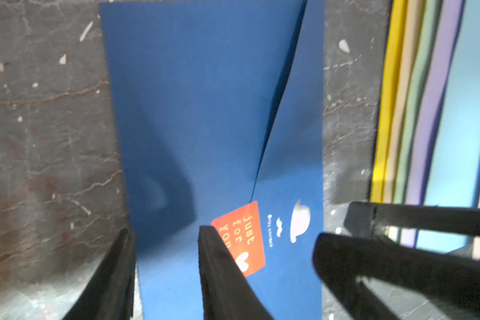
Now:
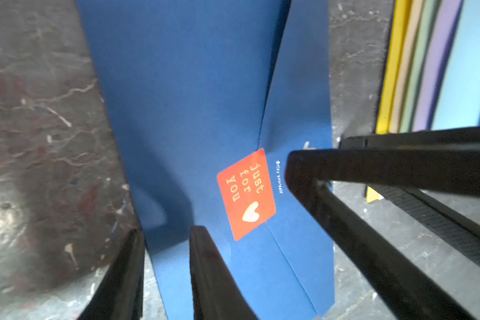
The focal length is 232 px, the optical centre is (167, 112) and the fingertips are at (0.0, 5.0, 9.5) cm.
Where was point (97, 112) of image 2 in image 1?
[113, 201]
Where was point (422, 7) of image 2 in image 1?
[407, 91]
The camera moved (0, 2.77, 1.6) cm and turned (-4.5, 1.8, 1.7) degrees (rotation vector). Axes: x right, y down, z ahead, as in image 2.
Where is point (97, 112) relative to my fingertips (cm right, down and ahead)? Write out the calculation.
Match in image 1: (113, 201)
Lens distortion: small, but non-square pixels can throw off triangulation
Depth ≈ 8.2 cm
Right of the camera = (x − centre x) × depth / focal length = (97 − 167) × 8.2 / 232 = -2.5 cm
Down from the camera = (y − centre y) × depth / focal length = (112 − 112) × 8.2 / 232 = 0.0 cm
Offset = (right, down, depth) − fingertips = (-2.5, 0.0, 8.2) − (0.0, 5.0, 9.5) = (-2.5, -5.0, -1.3) cm
If I closed now, would that point be between the fingertips? no
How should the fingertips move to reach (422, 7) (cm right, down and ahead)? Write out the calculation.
Match in image 1: (407, 91)
Lens distortion: small
With the camera's turn undone = (407, 91) rotated by (4.5, -1.8, -1.7) degrees = (394, 67)
Disparity in y = 67 − 7 = 60 px
Pixels from centre = 67 − 112 = -45 px
Depth = (focal length × move down − pixels from centre × move ahead) / disparity = (232 × 2.77 − (-45) × 1.6) / 60 = (642.64 − (-72)) / 60 = 714.64 / 60 = 11.9 cm
Right of the camera ≈ 13.1 cm
Down from the camera ≈ -5.0 cm
Offset = (right, down, depth) − fingertips = (13.1, -5.0, 11.9) − (0.0, 5.0, 9.5) = (13.1, -10.0, 2.4) cm
If I closed now, would that point be between the fingertips? no
